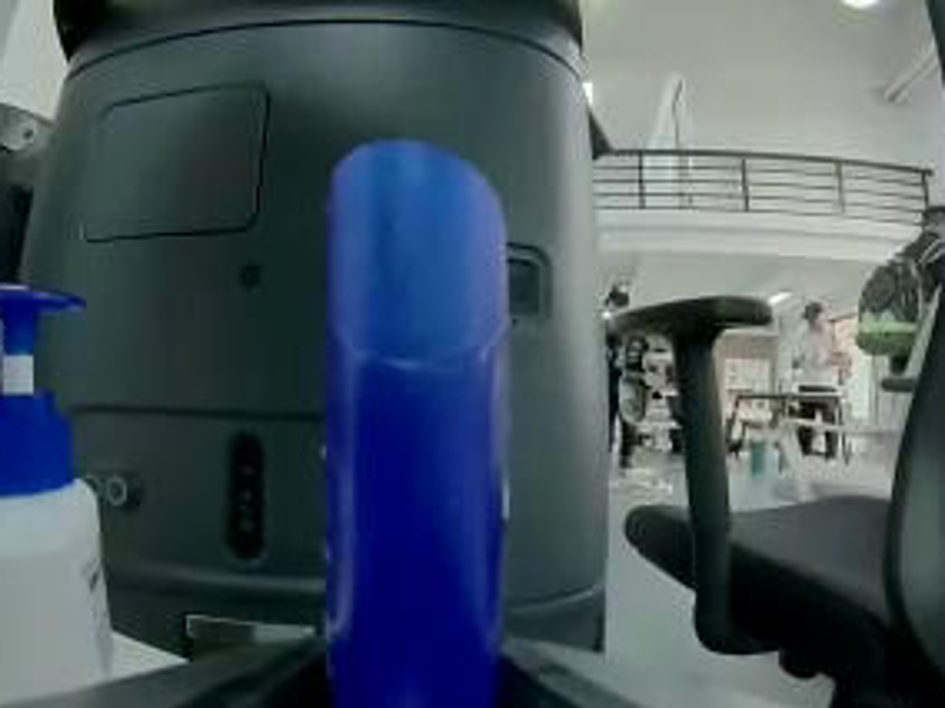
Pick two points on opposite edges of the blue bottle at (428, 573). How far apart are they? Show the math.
Actual size ≈ 2.7 cm
Edge pixels: (327, 573), (500, 573)
Size in the image = 500 − 327 = 173 px
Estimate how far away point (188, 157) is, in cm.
34.5
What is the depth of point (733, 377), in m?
4.89
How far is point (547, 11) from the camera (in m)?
0.37
